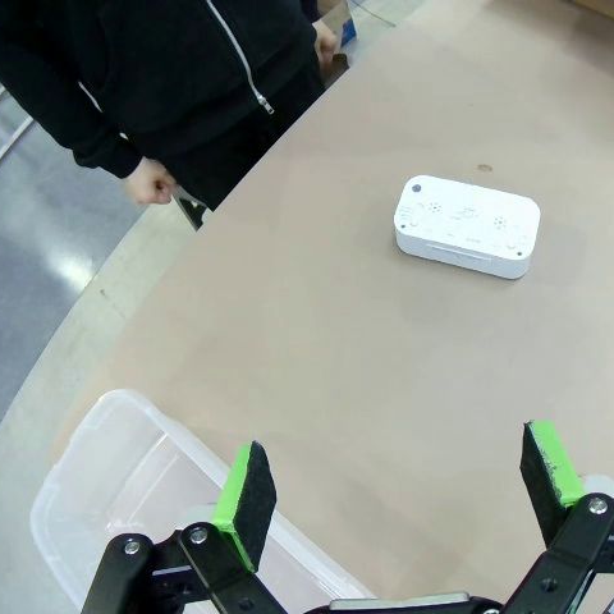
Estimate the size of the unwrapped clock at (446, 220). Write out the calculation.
Real span ~ 13.5 cm
Endpoints: (397, 208), (534, 243)
Span in pixels = sqrt((534 - 397)**2 + (243 - 208)**2) = 141 px
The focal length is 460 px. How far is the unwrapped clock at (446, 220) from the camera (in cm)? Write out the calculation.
Distance from the camera = focal length * real span / span in pixels = 460 * 13.5 / 141 = 44.0 cm
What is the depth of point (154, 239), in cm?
158.9
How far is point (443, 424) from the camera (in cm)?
41.6
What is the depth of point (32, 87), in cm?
41.8
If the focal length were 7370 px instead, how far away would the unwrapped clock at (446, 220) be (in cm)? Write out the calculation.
Distance from the camera = focal length * real span / span in pixels = 7370 * 13.5 / 141 = 705.6 cm
